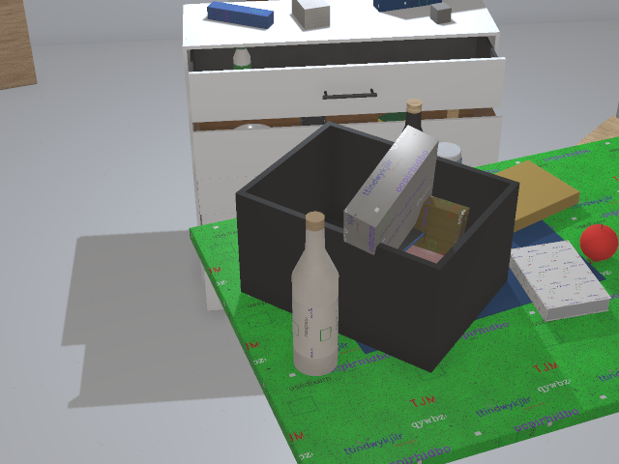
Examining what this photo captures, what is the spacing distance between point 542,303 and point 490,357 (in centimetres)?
15.5

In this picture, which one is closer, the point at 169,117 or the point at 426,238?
the point at 426,238

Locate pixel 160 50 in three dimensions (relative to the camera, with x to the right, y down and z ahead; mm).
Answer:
(-665, -808, 4727)

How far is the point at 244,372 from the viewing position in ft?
9.967

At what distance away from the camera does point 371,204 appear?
5.514 ft

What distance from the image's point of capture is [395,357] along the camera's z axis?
1.824 m

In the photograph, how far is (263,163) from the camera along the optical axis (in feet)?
9.653

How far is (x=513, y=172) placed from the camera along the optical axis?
2246 mm

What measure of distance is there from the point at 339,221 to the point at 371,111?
83.4 cm

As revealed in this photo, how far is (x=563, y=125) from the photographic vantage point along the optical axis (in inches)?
164.16

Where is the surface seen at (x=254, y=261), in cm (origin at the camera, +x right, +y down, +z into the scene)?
(-9.8, 5.3, 190.7)

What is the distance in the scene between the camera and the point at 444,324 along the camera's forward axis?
1768 mm

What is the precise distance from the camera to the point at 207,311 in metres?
3.259

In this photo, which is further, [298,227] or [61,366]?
[61,366]

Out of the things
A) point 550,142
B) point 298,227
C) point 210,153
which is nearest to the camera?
point 298,227

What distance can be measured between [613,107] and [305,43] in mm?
1831

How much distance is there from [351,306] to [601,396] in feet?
1.438
